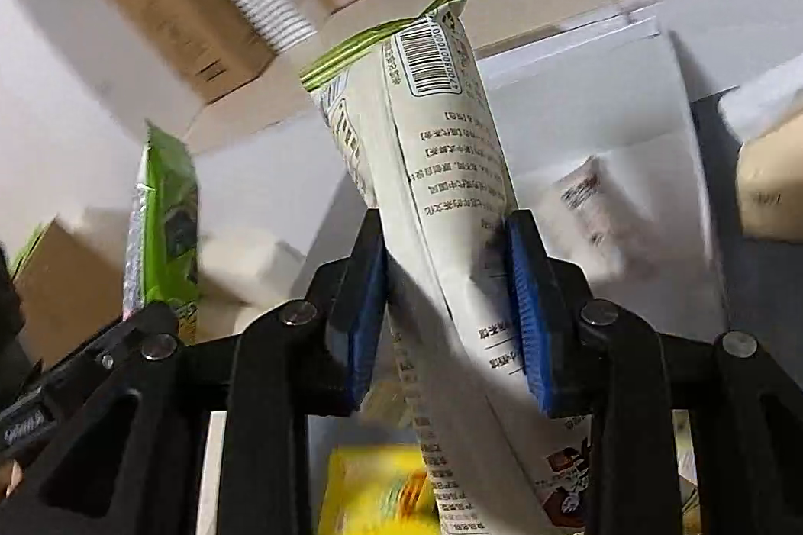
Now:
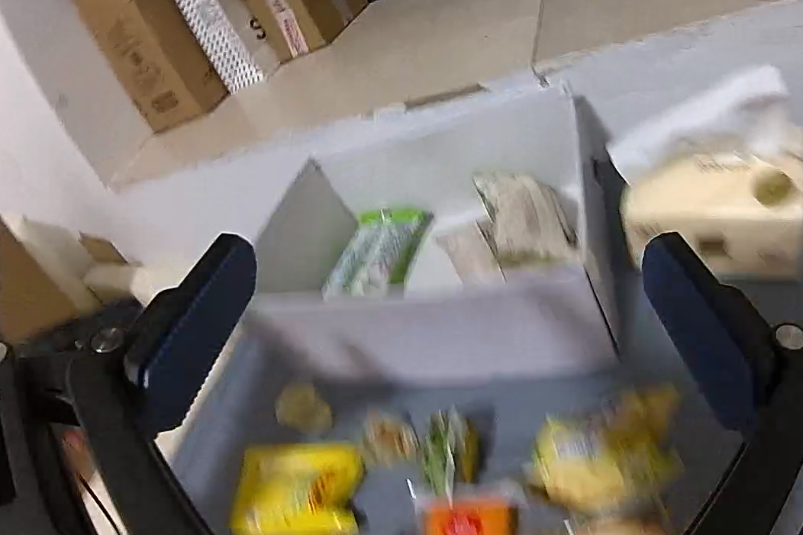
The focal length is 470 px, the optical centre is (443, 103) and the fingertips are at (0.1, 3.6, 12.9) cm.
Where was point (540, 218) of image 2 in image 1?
[635, 179]
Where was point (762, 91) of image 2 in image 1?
out of view
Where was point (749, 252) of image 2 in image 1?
out of view
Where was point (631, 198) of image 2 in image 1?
[748, 161]
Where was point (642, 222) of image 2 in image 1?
[761, 189]
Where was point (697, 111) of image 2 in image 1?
out of view
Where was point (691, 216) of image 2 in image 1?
out of view
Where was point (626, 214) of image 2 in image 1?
[742, 179]
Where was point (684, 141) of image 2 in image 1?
out of view
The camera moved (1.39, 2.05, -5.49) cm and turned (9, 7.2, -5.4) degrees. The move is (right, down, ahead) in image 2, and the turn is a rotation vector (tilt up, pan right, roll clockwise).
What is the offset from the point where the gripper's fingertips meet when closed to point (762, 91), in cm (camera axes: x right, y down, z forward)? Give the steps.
Match in image 1: out of view, so can't triangulate
Estimated depth: about 23.5 cm
Right of the camera: about 19.1 cm
Down from the camera: about -0.7 cm
Offset = (right, down, depth) - fingertips = (19.1, -0.7, 23.5) - (0.1, 3.6, 12.9) = (19.0, -4.3, 10.6) cm
Between the fingers? no
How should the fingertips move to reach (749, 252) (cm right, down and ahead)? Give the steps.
Match in image 1: out of view, so can't triangulate
Estimated depth: about 25.6 cm
Right of the camera: about 20.6 cm
Down from the camera: about 10.1 cm
Offset = (right, down, depth) - fingertips = (20.6, 10.1, 25.6) - (0.1, 3.6, 12.9) = (20.5, 6.5, 12.7) cm
Between the fingers? no
